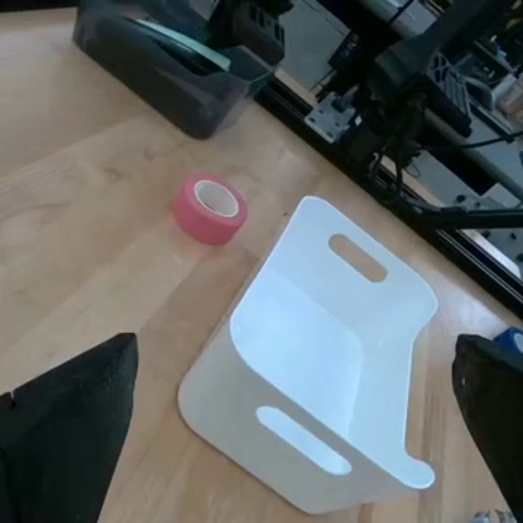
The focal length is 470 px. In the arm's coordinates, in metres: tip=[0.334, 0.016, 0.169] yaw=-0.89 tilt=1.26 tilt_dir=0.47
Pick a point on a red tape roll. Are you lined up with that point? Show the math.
Red tape roll: pixel (209, 205)
Going straight down, the gripper lands: below the image
Offset right in the image ≈ 0.041 m
Offset up in the image ≈ 0.273 m
Image right, in the arm's axes = (cos(yaw), sin(yaw)) = (cos(-0.89), sin(-0.89)) = (0.629, -0.777)
Image up, in the arm's axes = (-sin(yaw), cos(yaw)) = (0.777, 0.629)
Move = offset right × image right + offset up × image up = 0.041 × (0.629, -0.777) + 0.273 × (0.777, 0.629) = (0.238, 0.140) m
Goal = tip + move = (0.334, 0.016) + (0.238, 0.140) = (0.572, 0.156) m
Length of the move = √(0.238² + 0.140²) = 0.276 m
Lined up (within 0.02 m)? 0.276 ≥ 0.02, so no
